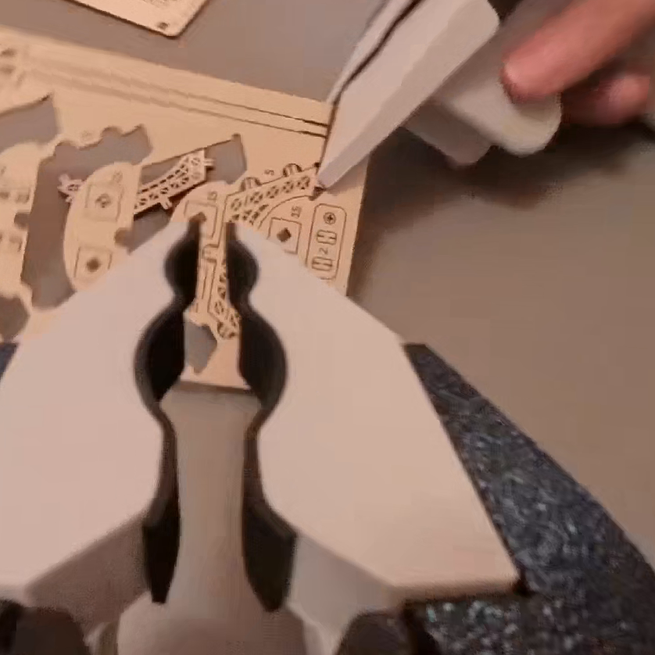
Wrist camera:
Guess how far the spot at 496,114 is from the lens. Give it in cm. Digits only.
20.0
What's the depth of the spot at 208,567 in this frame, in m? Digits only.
0.179
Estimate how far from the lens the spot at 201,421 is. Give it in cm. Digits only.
19.5
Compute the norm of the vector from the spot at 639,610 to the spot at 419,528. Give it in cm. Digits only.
2.1
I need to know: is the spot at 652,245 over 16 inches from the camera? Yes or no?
no
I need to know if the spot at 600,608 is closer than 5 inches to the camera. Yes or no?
yes
